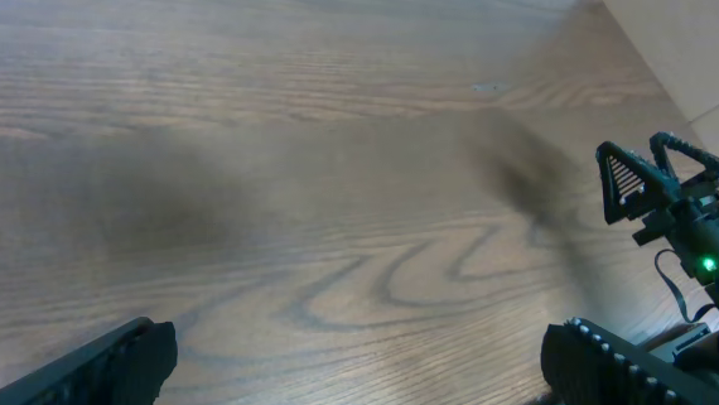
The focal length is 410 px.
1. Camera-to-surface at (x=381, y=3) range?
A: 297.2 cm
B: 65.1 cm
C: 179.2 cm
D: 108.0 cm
B
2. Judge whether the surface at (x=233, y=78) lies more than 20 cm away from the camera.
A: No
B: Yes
B
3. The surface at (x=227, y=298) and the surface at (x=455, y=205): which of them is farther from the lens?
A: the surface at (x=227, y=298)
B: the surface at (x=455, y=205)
B
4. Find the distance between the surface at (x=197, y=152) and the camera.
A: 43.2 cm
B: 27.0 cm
A
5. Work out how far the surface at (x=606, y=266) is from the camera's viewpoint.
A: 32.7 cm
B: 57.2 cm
B
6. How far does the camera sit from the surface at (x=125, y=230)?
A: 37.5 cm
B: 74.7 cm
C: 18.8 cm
A
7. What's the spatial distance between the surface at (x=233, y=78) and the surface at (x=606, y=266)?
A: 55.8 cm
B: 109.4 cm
A
